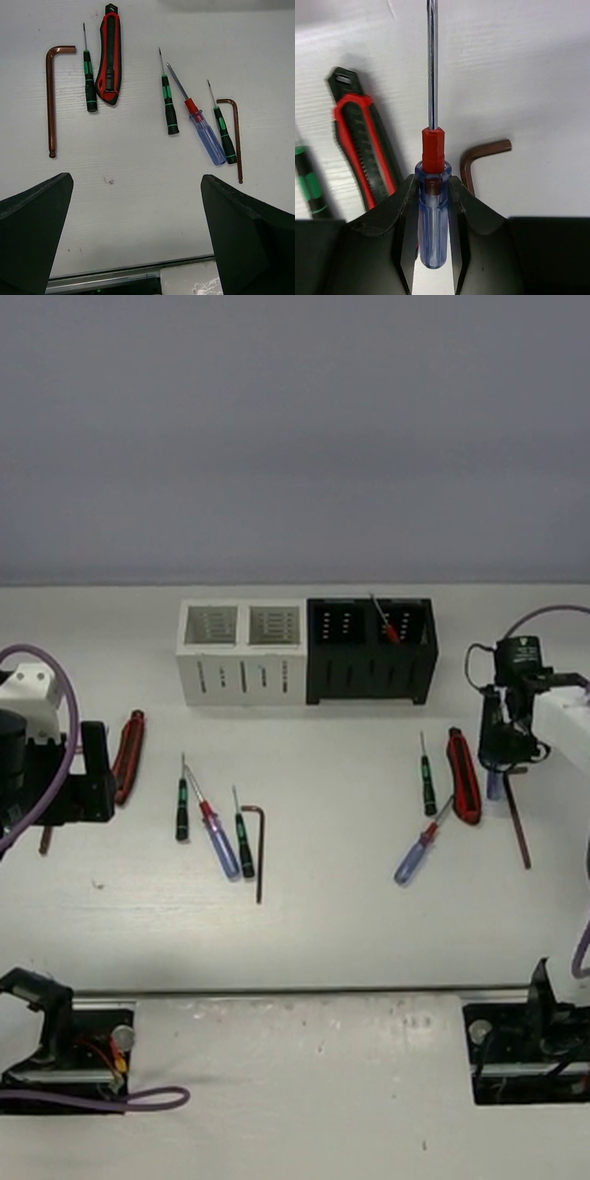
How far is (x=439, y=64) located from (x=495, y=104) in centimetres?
4.7

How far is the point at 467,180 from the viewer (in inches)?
7.36

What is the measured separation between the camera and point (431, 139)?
0.118 m

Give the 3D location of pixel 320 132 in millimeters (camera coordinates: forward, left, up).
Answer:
(170, 88, 11)

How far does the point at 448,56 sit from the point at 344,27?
0.221 ft

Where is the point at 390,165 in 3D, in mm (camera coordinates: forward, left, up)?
(168, 36, -13)

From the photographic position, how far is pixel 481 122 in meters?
0.175

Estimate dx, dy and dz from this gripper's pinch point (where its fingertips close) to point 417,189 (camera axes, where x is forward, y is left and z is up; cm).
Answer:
(-3.2, 0.6, 0.0)

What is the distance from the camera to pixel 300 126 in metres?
0.168

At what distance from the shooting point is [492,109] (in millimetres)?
171

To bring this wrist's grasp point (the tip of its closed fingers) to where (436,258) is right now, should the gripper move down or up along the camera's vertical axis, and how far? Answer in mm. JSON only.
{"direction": "down", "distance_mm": 44}

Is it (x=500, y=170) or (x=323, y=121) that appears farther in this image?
(x=500, y=170)

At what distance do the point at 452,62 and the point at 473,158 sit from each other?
0.226 ft

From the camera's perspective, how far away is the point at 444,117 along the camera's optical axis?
17.1 centimetres

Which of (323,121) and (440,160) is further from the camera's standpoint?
(323,121)

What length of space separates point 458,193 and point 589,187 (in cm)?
14.8

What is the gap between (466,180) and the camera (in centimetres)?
18.7

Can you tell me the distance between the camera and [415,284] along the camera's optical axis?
9.15 inches

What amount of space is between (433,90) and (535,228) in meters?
0.099

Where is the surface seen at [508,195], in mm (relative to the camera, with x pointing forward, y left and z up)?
(200, -54, -39)

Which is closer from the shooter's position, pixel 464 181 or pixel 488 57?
pixel 488 57

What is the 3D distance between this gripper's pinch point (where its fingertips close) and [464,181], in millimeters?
46

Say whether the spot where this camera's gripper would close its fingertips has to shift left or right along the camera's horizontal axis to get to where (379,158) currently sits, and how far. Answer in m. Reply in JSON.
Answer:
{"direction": "left", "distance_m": 0.036}

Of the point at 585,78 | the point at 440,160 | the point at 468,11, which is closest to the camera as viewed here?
the point at 440,160

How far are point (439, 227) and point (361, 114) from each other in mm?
84

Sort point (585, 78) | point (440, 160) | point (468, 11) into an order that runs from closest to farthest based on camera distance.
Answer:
point (440, 160) < point (468, 11) < point (585, 78)

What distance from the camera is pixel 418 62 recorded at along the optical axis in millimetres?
156
